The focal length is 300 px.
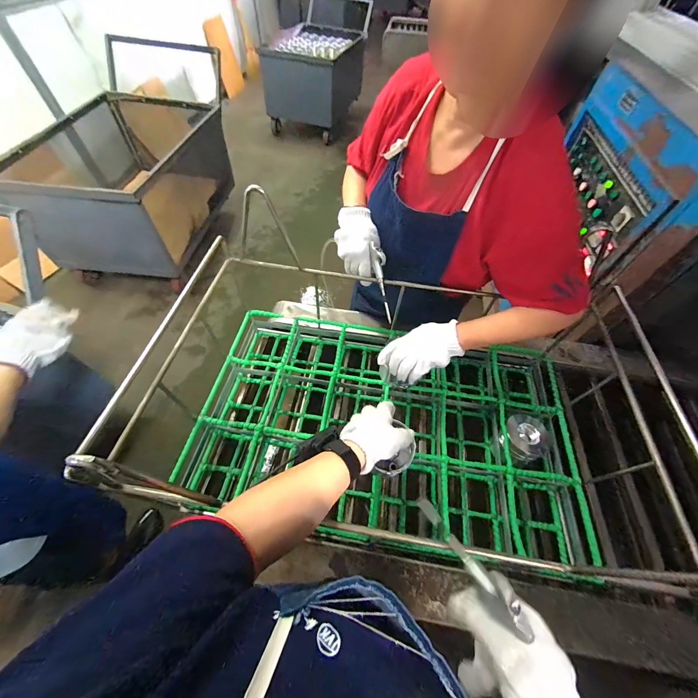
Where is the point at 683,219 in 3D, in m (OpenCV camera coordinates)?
(0.708, -0.273, 0.635)

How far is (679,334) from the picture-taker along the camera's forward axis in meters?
0.643

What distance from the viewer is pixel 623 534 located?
685mm

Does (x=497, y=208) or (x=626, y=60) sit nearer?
(x=497, y=208)

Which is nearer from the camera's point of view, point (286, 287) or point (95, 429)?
point (95, 429)

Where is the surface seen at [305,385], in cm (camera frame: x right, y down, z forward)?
(-11.9, 9.8, 81.5)

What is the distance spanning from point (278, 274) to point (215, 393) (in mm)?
1817

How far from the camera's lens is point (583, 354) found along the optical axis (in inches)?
35.01

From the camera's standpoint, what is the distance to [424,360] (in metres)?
0.580

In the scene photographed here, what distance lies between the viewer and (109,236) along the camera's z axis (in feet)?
5.552

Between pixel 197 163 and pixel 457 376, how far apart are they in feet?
6.784

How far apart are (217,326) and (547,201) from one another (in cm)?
205.1

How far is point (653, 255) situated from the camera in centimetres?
69.6

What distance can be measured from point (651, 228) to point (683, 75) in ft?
1.288

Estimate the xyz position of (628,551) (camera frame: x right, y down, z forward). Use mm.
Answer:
(626, 452, 670)

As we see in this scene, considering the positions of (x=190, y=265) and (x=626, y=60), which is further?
(x=190, y=265)

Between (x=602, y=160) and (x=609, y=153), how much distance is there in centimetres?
2.9

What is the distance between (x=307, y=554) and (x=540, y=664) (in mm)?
386

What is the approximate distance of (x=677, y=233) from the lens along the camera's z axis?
64.8 centimetres

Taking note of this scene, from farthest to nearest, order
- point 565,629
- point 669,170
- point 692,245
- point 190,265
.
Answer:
point 190,265 > point 669,170 > point 692,245 > point 565,629

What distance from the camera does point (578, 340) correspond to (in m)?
0.912

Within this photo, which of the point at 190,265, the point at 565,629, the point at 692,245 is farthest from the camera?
the point at 190,265

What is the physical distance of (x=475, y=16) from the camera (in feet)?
1.089
